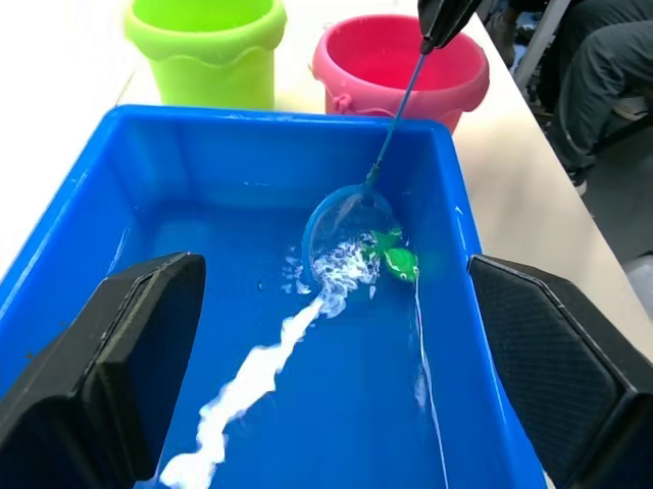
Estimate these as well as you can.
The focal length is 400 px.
Q: Distance of point (421, 409) from the lens?
A: That's 7.1 inches.
Q: Find the depth of point (277, 36).
A: 10.0 inches or so.
Q: Which of point (552, 153) or point (542, 231) is the shorter distance from the camera?
A: Point (542, 231), I think.
